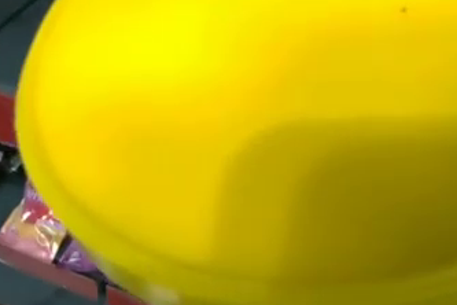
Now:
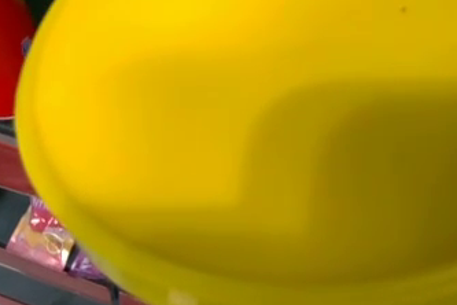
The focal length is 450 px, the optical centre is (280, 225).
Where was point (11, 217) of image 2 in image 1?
[4, 208]
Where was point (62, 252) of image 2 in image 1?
[52, 244]
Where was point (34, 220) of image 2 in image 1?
[27, 212]
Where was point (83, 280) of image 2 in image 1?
[71, 274]
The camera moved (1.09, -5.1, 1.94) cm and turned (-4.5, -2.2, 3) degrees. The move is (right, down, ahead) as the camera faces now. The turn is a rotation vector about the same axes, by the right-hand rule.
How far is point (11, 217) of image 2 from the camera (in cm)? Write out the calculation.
Same point in image 1: (4, 208)
Lens distortion: small
Corrected for the turn = (4, 208) rotated by (4.5, 2.2, -3) degrees = (25, 187)
Parallax in y = 187 − 217 = -30 px
Pixels from centre = 187 − 225 = -38 px
Depth = (focal length × move down − pixels from centre × move ahead) ÷ parallax = (450 × (-5.1) − (-38) × 1.94) ÷ (-30) = (-2295 − (-73.72)) ÷ (-30) = -2221.28 ÷ (-30) = 74.0 cm
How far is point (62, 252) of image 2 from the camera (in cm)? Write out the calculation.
Same point in image 1: (52, 244)
Lens distortion: small
Corrected for the turn = (52, 244) rotated by (4.5, 2.2, -3) degrees = (74, 220)
Parallax in y = 220 − 252 = -32 px
Pixels from centre = 220 − 225 = -5 px
Depth = (focal length × move down − pixels from centre × move ahead) ÷ parallax = (450 × (-5.1) − (-5) × 1.94) ÷ (-32) = (-2295 − (-9.7)) ÷ (-32) = -2285.3 ÷ (-32) = 71.4 cm
